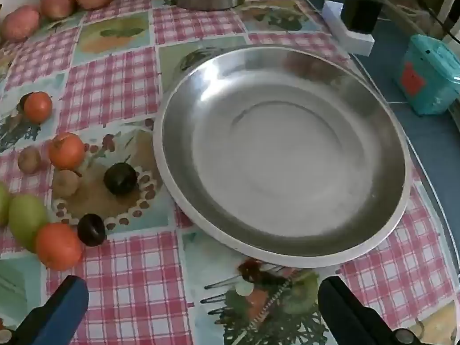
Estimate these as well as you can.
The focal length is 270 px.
How wide do my fingers need to spread to hold the dark round fruit located at (119,178)? Tell me briefly.
About 2.8 cm across.

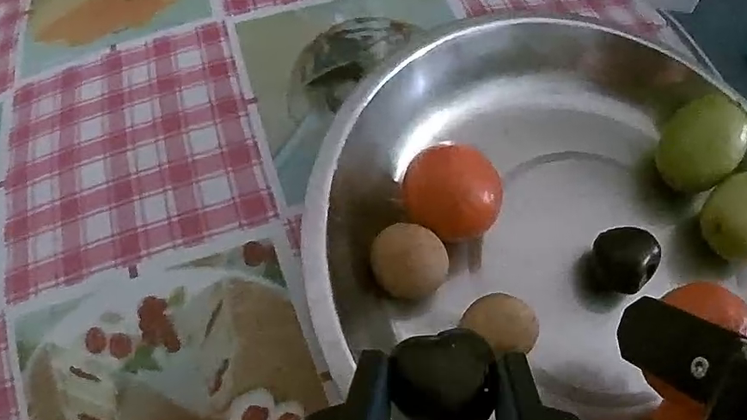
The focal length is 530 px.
How wide do my fingers need to spread to hold the orange fruit located at (453,190)? Tell me briefly.
About 3.6 cm across.

